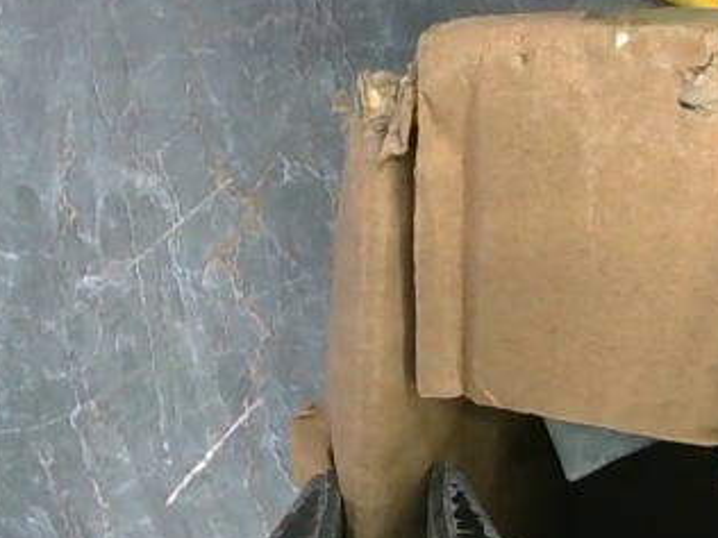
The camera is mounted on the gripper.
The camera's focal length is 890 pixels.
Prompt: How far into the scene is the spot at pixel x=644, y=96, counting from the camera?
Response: Approx. 10.9 centimetres

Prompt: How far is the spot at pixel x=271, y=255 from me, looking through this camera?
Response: Approx. 35.6 centimetres

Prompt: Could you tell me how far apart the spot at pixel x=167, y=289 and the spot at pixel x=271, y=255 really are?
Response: Approx. 4.9 centimetres

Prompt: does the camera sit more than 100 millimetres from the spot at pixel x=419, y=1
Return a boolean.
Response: True

